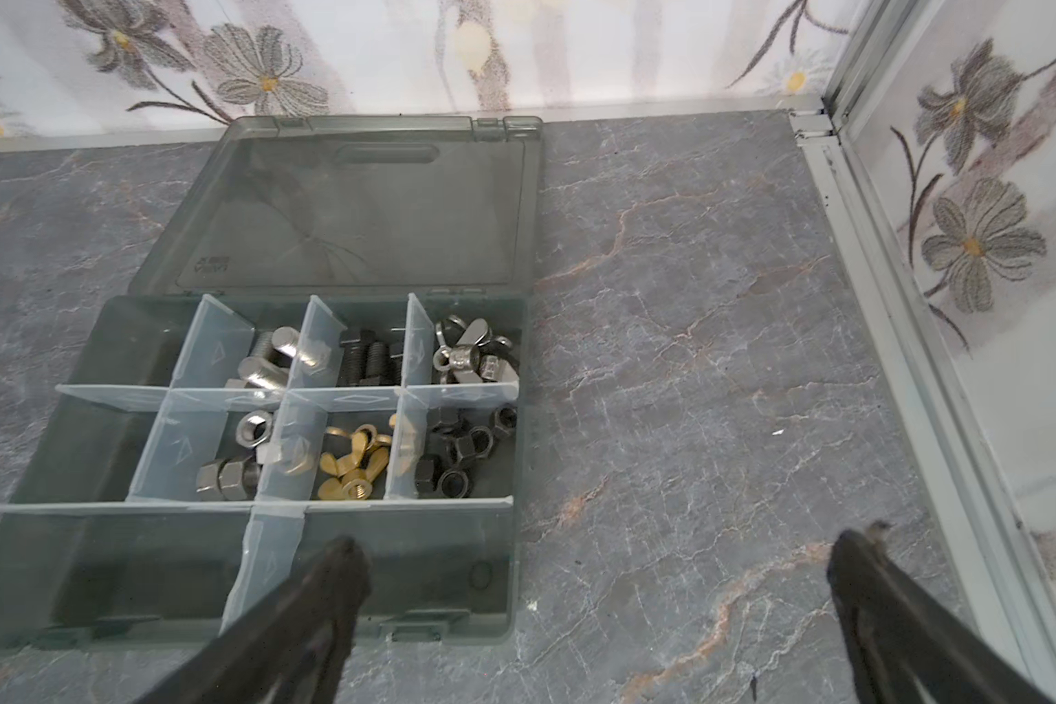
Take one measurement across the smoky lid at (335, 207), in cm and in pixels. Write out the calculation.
Real size ≈ 31.3 cm
Edge pixels: (178, 208), (536, 207)
Apparent size = sqrt((536 - 178)^2 + (208 - 207)^2) = 358 px
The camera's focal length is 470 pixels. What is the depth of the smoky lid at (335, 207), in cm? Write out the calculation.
Depth = focal length * real size / apparent size = 470 * 31.3 / 358 = 41.1 cm
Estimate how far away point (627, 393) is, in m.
0.36
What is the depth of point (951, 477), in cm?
34.1
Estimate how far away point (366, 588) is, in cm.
9.9
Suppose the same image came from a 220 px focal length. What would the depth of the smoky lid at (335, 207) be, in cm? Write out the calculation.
Depth = focal length * real size / apparent size = 220 * 31.3 / 358 = 19.2 cm
